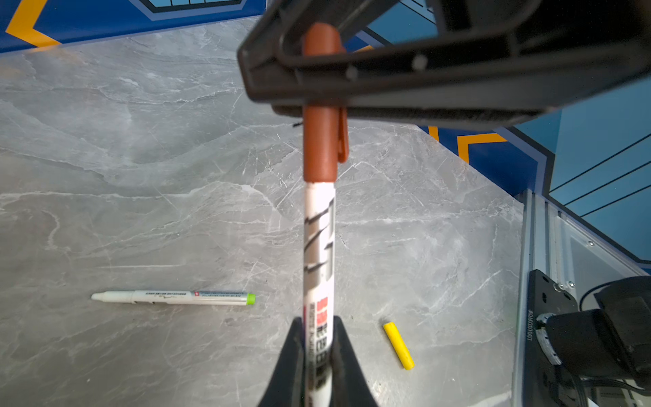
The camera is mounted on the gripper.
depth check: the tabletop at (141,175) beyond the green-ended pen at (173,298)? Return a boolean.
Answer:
True
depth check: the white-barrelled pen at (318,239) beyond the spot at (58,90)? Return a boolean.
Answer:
False
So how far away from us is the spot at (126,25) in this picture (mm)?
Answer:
395
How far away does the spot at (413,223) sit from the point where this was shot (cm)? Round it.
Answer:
34
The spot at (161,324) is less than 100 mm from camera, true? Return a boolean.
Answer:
False
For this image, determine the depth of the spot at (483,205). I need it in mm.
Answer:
417
